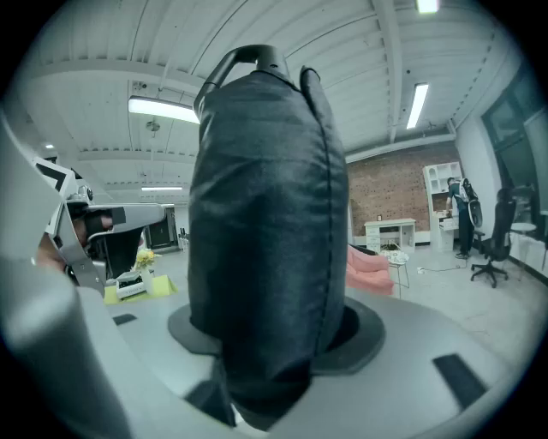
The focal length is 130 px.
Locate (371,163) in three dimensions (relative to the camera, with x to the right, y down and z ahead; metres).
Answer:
(2.484, -1.406, 2.790)

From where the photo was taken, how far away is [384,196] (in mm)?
2697

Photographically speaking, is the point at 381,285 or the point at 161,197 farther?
the point at 161,197

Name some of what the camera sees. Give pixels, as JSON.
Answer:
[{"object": "umbrella", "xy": [266, 215]}]

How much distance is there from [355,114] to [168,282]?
347.9cm

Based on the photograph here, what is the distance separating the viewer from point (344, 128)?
6.834 ft

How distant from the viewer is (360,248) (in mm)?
1503

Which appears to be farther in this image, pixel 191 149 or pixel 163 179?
pixel 163 179

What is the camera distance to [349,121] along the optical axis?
6.129ft

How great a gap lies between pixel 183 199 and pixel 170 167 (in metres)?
2.924

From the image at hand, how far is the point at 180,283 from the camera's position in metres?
2.266

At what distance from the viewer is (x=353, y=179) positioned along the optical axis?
314.3 cm

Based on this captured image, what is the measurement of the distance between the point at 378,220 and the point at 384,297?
325.1 centimetres

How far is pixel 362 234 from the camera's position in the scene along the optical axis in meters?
3.108

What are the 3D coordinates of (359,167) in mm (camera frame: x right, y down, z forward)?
(2230, -1330, 3000)

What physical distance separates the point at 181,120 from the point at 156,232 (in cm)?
672.7

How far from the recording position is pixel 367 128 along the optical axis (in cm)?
201.7

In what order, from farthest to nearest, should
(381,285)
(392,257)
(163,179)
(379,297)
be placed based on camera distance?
(163,179)
(392,257)
(381,285)
(379,297)
